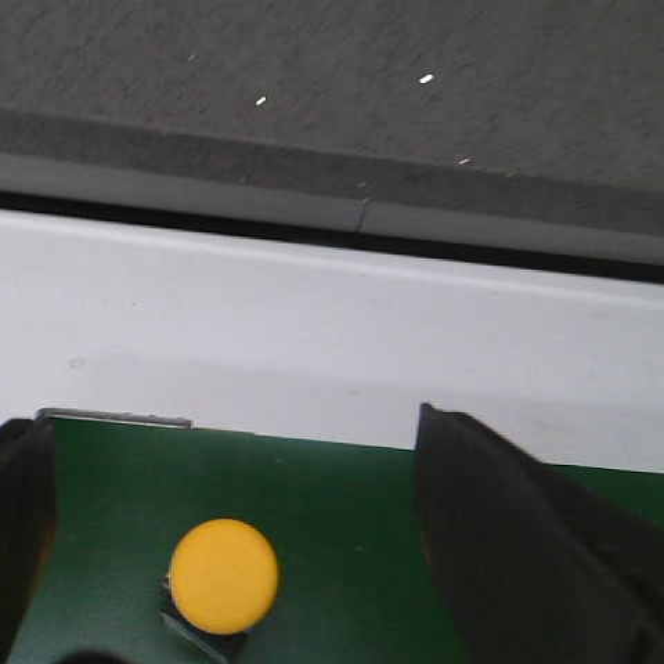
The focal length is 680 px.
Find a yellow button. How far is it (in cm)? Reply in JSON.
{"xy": [222, 576], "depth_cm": 23.5}
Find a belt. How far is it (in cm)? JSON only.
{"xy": [343, 513], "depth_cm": 32.5}
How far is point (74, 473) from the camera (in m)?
0.326
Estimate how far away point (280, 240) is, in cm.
50.5
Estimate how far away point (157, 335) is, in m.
0.450
